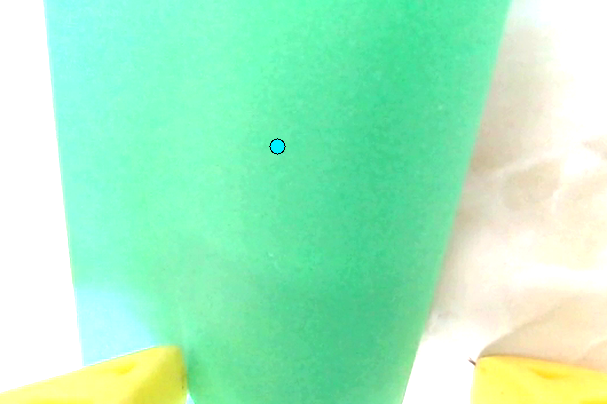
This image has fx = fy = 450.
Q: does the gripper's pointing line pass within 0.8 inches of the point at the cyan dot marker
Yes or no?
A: No.
